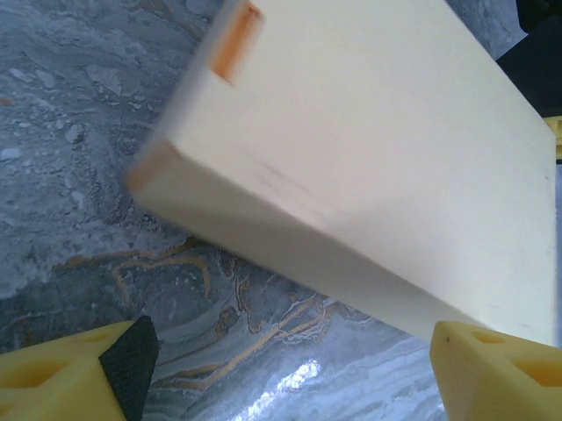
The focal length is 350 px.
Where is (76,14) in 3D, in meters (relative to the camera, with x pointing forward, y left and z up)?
(0.104, 0.064, 0.060)

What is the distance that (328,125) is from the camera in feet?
0.27

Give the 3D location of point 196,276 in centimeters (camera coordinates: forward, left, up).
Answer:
(11.2, 2.9, -2.1)

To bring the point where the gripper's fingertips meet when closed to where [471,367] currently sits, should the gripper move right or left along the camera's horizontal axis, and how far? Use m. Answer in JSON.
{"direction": "right", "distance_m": 0.038}

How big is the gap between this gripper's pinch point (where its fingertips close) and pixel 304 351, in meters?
0.04

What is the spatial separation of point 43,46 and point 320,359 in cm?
13.9

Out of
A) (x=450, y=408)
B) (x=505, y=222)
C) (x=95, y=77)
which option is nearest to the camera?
(x=450, y=408)

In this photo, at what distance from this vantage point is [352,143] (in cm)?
8.6

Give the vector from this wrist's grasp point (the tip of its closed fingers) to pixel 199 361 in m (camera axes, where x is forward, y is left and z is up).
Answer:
(0.016, 0.028, -0.013)

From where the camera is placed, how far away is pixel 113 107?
0.11 metres

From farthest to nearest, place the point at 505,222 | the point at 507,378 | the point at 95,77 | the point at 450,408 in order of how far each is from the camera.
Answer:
the point at 505,222
the point at 95,77
the point at 450,408
the point at 507,378

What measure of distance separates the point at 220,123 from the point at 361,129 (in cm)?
3.9

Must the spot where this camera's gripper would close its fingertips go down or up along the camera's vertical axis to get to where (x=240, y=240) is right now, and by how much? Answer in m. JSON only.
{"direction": "up", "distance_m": 0.026}

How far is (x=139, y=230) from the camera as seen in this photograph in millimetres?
105

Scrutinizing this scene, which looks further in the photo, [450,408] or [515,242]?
[515,242]

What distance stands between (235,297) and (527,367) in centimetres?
8.3

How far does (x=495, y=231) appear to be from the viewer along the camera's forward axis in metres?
0.12

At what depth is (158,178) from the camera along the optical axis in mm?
75

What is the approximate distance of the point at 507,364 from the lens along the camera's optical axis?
65 millimetres

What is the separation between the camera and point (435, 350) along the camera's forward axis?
90 mm

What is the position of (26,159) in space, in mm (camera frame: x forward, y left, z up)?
(92, 70, 14)

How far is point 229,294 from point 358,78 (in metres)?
0.08

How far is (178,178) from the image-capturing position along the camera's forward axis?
7.2 centimetres

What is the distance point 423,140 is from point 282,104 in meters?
0.05

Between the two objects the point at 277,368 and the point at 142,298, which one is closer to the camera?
the point at 142,298

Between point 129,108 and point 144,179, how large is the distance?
42 millimetres

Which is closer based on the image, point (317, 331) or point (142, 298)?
point (142, 298)
